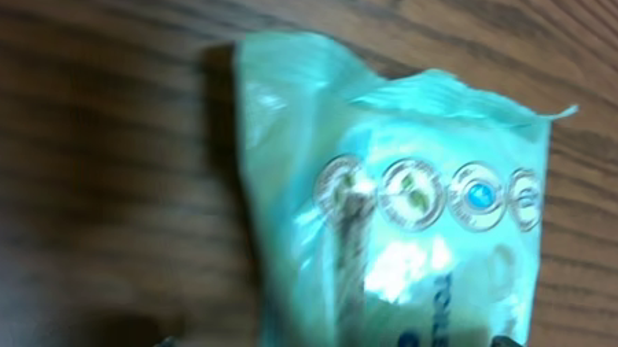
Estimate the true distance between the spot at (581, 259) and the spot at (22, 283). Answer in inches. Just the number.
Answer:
6.5
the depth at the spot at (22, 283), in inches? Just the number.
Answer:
3.6
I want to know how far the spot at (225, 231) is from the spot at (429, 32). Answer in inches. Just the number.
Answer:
2.8
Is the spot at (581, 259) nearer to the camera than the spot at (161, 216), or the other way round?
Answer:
spot at (161, 216)
